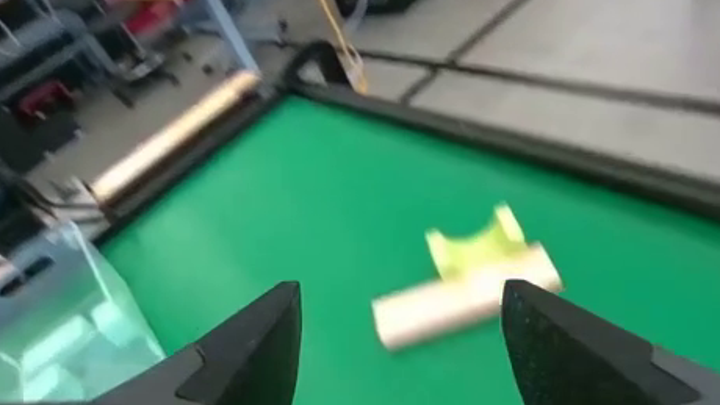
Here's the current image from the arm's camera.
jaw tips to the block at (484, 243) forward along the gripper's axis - 0.226 metres
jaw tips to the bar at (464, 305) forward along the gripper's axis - 0.188 metres
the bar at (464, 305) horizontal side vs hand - right
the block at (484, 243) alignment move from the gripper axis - 0.081 metres to the right, 0.087 metres down
